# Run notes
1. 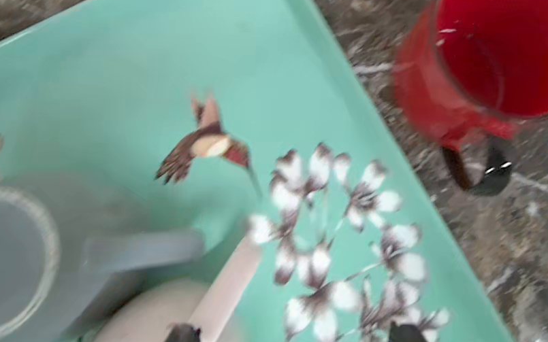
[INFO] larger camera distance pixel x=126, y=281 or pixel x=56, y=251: pixel x=126, y=281
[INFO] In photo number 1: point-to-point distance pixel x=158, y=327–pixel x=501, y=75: 26 cm
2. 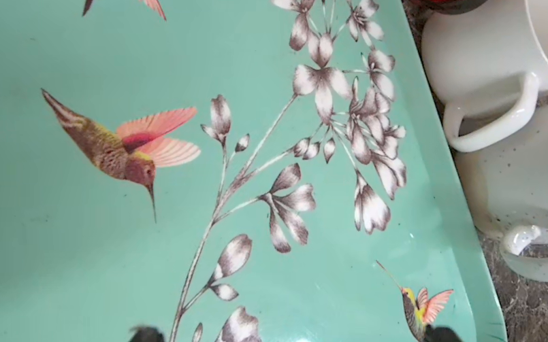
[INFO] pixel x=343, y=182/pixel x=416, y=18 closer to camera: pixel x=343, y=182
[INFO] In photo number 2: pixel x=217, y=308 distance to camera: 23 cm
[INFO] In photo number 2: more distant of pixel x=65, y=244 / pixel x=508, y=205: pixel x=508, y=205
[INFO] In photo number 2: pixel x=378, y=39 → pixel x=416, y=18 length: 6 cm
